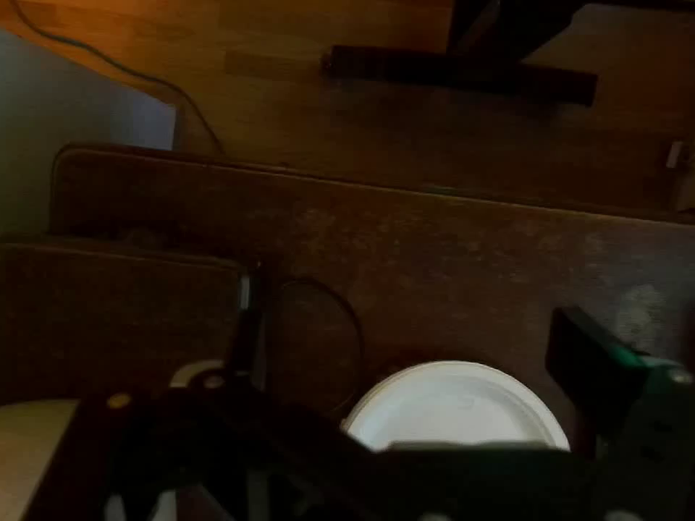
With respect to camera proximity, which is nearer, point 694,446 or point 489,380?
point 694,446

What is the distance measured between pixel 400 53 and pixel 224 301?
130.3 cm

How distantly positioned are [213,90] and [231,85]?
0.189 feet

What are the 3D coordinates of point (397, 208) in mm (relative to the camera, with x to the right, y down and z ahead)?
(53, -57, 586)

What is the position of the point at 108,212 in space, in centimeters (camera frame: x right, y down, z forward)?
(-27.4, -5.5, 59.0)

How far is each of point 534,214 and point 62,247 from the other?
47.8 centimetres

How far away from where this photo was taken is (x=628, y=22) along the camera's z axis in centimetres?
162.2

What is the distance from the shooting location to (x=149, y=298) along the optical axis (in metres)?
0.474

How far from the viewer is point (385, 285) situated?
598 mm

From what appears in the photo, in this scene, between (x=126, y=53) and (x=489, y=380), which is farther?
(x=126, y=53)

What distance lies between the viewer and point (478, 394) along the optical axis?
57.2cm

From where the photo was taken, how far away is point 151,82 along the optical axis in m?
1.644

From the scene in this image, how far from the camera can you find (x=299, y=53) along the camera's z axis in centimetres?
162.9

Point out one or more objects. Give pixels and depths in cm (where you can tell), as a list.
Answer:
- black cable (360, 333)
- white plate (460, 405): 57.6 cm

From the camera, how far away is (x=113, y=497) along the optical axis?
0.263 ft

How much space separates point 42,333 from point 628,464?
0.510 meters

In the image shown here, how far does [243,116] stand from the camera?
1655mm

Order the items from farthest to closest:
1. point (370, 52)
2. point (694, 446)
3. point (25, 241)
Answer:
point (370, 52) > point (25, 241) > point (694, 446)
